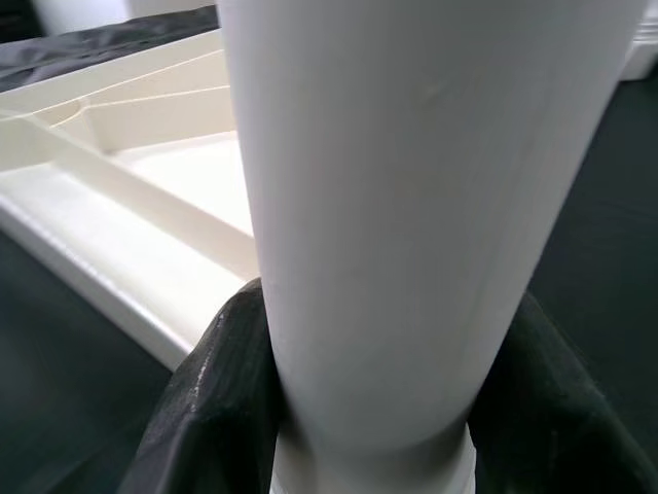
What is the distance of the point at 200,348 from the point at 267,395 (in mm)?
13

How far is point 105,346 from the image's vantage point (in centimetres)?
15.3

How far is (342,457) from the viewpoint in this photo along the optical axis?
64 mm

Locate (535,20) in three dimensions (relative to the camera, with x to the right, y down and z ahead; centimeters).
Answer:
(2.1, -2.2, 4.2)

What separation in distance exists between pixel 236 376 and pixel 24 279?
0.17 metres

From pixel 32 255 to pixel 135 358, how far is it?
8.8 cm

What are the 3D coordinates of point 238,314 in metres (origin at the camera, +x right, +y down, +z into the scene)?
(-0.015, 0.012, 0.067)

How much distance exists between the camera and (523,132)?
0.05m

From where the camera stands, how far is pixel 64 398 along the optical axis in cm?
13.3

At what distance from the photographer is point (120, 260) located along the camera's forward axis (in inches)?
7.60

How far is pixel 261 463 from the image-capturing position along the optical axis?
0.06m

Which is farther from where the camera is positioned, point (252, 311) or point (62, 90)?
point (62, 90)

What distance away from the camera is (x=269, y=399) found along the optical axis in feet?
0.21

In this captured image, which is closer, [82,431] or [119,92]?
[82,431]

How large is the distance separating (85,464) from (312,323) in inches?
4.20

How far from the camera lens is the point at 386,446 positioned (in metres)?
0.06

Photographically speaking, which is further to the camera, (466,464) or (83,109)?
(83,109)
